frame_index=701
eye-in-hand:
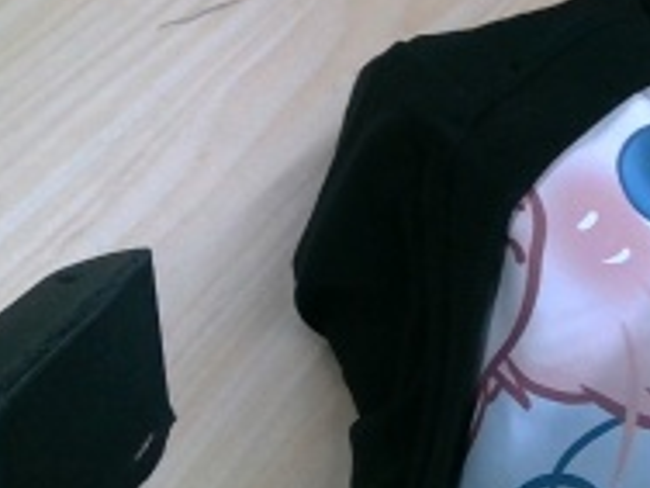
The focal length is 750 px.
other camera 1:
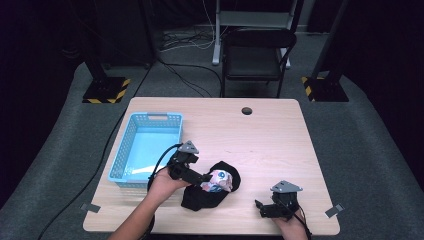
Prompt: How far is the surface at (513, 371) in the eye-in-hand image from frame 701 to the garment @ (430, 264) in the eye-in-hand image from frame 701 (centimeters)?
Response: 2.8

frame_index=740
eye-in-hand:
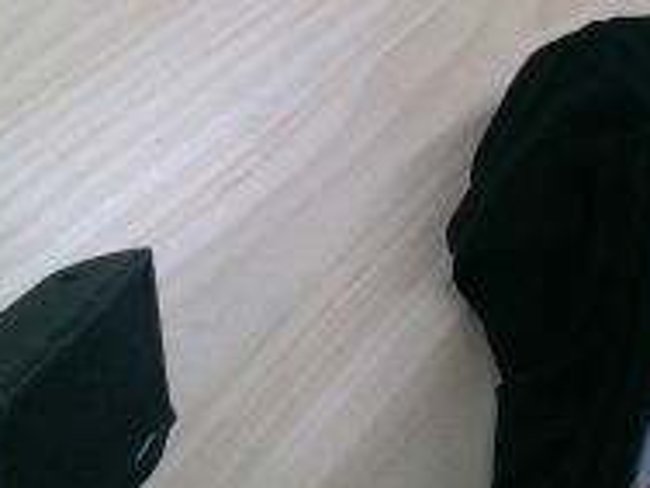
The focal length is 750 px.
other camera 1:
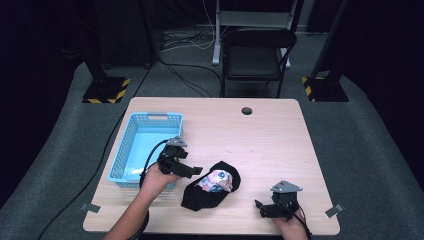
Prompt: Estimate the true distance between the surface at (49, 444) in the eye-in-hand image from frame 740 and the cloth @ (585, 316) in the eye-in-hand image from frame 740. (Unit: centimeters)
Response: 11.6

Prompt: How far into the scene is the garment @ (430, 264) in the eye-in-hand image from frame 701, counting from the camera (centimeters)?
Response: 14.3

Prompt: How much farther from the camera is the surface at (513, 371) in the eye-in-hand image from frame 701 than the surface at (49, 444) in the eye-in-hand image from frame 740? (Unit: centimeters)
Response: 5.1

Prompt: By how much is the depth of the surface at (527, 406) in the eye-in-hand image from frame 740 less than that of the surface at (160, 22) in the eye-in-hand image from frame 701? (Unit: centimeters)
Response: 8.1

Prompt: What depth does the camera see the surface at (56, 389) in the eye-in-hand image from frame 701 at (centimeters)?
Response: 7.5

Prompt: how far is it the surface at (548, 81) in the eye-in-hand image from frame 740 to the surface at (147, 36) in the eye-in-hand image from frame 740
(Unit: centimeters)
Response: 13.1

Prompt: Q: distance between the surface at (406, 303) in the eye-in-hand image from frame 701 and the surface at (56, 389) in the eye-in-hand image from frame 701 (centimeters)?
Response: 8.9

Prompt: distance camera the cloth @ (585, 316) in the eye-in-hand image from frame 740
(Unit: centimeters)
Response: 15.6

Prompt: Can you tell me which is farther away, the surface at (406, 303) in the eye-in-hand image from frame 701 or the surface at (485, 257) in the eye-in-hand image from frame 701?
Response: surface at (406, 303) in the eye-in-hand image from frame 701

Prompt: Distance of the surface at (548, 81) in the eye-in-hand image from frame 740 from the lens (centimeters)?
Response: 17.1

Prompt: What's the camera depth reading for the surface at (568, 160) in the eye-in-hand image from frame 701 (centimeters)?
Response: 13.0

